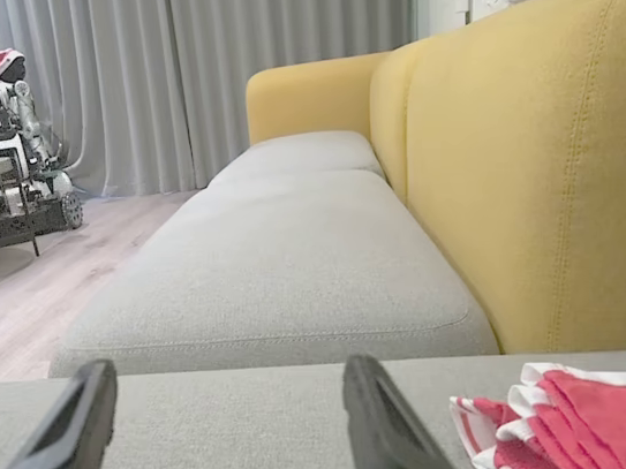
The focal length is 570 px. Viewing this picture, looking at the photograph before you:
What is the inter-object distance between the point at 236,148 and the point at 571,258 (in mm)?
2810

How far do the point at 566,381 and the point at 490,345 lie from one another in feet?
1.23

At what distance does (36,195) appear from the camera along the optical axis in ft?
8.30

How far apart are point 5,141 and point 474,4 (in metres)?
1.97

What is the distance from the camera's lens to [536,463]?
0.28 meters

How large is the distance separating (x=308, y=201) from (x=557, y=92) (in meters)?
0.61

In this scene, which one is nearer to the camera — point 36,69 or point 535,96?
point 535,96

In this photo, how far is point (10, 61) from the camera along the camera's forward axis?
2713 millimetres

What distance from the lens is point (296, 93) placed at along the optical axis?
245.7 centimetres

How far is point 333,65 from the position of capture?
95.62 inches

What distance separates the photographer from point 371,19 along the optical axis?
10.054 ft

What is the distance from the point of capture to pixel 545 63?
580 millimetres

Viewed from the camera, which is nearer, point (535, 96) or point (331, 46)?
point (535, 96)

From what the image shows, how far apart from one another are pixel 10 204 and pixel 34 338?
4.266 ft

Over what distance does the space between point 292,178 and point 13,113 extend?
1742 mm

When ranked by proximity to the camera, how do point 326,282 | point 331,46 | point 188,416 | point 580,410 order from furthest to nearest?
point 331,46, point 326,282, point 188,416, point 580,410

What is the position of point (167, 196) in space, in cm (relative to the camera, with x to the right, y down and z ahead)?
(-82.0, -21.5, 315.0)

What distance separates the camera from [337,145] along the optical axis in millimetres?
1971

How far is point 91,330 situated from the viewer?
26.69 inches

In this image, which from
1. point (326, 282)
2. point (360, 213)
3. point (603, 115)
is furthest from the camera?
point (360, 213)

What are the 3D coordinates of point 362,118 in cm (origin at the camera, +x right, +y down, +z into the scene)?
(19.1, -46.7, 240.9)

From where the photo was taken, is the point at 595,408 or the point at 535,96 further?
the point at 535,96

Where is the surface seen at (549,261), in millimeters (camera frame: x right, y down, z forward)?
(220, 27, 579)
